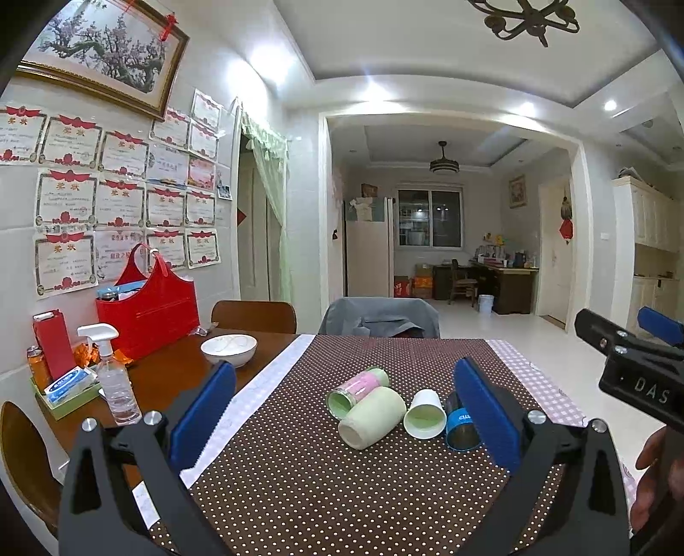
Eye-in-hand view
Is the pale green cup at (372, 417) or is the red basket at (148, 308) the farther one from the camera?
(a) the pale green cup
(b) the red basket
(b) the red basket
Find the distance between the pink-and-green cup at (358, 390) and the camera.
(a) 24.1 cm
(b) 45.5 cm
(b) 45.5 cm
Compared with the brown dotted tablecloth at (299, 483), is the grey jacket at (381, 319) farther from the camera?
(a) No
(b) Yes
(b) Yes
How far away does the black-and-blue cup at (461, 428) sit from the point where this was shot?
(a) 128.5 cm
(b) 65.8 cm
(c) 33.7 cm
(c) 33.7 cm
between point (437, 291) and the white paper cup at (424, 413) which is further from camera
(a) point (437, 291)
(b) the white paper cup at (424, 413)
(a) point (437, 291)
